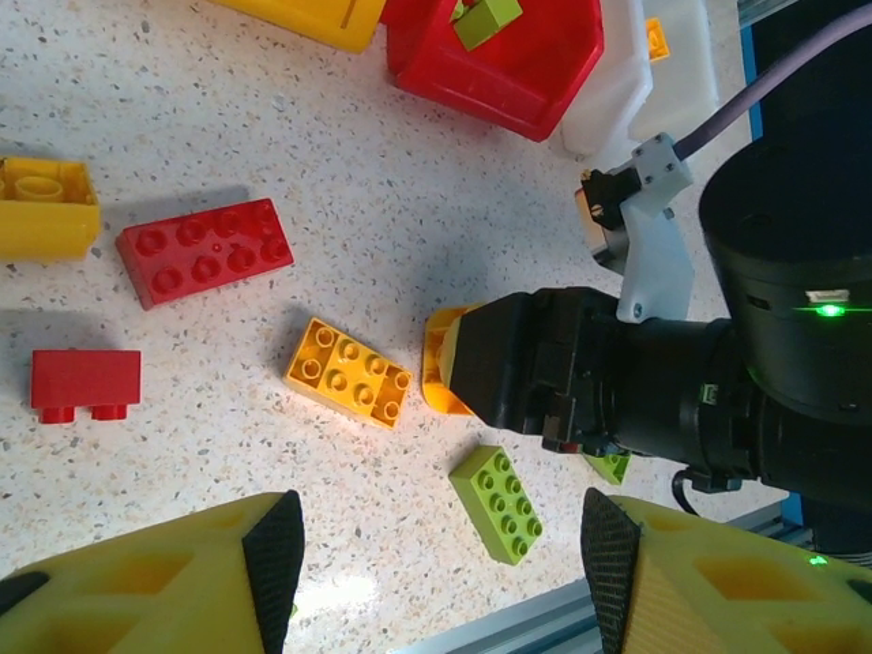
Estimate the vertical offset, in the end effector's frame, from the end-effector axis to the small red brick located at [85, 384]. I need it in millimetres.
In the tool frame, the vertical correction needed to align with the small red brick located at [85, 384] is 26 mm down.
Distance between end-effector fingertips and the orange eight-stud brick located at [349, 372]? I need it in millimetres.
My estimate: 169 mm.
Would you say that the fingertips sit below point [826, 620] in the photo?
No.
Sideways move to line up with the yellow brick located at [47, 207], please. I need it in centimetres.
Looks like 13.1 cm to the left.
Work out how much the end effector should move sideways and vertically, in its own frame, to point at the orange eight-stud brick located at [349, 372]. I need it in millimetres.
The gripper should go 46 mm to the left and 63 mm down.
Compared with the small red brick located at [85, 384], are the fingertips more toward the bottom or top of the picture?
The fingertips are nearer the bottom of the picture than the small red brick located at [85, 384].
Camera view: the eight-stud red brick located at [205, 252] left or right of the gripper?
left
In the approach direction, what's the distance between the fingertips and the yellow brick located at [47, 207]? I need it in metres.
About 0.101 m.
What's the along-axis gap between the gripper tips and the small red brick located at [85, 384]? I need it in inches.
Approximately 3.1 in.
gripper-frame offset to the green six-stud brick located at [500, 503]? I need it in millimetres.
Using the gripper's own axes, the move from the fingertips to the green six-stud brick located at [500, 503] is 33 mm to the right, 159 mm down and 161 mm forward.
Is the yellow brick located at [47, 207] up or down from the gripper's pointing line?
For pointing at the yellow brick located at [47, 207], the required vertical shift in the gripper's own frame is up.
